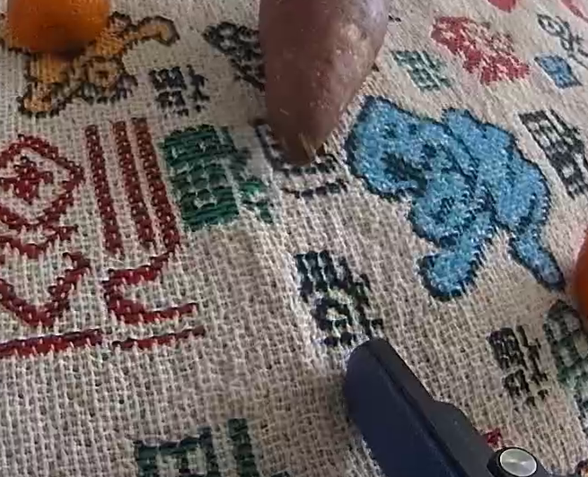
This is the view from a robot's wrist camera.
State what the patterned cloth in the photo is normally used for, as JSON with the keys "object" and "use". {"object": "patterned cloth", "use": "covering and decorating a surface such as a table"}
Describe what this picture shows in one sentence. A dark gripper finger reaches over a woven cloth decorated with colorful characters and animal figures, with a purplish-brown sweet potato and round orange fruit lying on it.
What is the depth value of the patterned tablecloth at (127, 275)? 123 mm
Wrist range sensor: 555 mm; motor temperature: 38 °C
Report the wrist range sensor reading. 555 mm
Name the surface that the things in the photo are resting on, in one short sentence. They are resting on a beige woven cloth with colorful patterns.
